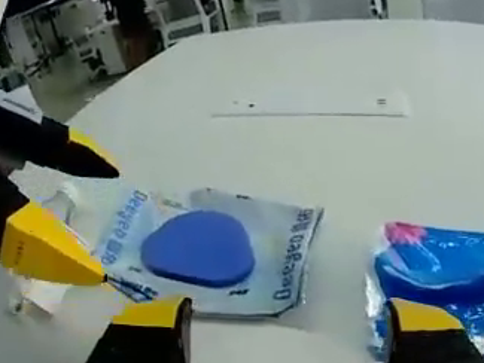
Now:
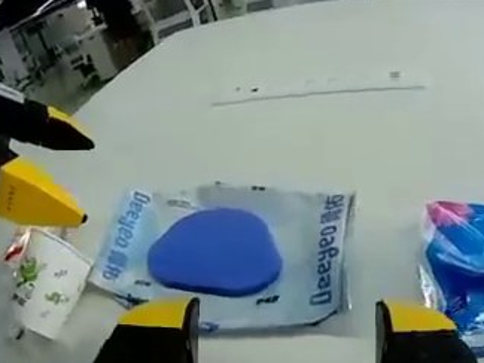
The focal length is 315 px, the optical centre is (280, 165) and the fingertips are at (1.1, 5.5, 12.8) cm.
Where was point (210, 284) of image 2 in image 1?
[193, 275]
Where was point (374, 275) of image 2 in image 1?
[329, 279]
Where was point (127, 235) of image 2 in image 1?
[124, 227]
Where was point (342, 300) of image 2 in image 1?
[298, 297]
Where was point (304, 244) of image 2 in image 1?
[275, 248]
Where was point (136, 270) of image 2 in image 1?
[130, 258]
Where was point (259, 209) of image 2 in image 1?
[241, 214]
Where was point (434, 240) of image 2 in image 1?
[382, 254]
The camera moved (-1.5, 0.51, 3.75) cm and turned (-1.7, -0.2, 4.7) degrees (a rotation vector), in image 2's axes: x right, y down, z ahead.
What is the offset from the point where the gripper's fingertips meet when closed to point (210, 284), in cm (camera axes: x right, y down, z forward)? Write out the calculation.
Match in image 1: (193, 275)
Lens distortion: too large to triangulate
Estimated depth ≈ 20.6 cm
Right of the camera ≈ -4.9 cm
Down from the camera ≈ 8.4 cm
Offset = (right, down, depth) - fingertips = (-4.9, 8.4, 20.6) - (1.1, 5.5, 12.8) = (-6.0, 2.9, 7.8) cm
Is that point where the fingertips would close? no
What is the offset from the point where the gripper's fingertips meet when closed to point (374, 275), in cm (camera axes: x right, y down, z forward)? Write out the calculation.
Match in image 1: (329, 279)
Lens distortion: too large to triangulate
Estimated depth ≈ 19.3 cm
Right of the camera ≈ 6.2 cm
Down from the camera ≈ 7.3 cm
Offset = (right, down, depth) - fingertips = (6.2, 7.3, 19.3) - (1.1, 5.5, 12.8) = (5.1, 1.8, 6.5) cm
Is that point where the fingertips would close? no
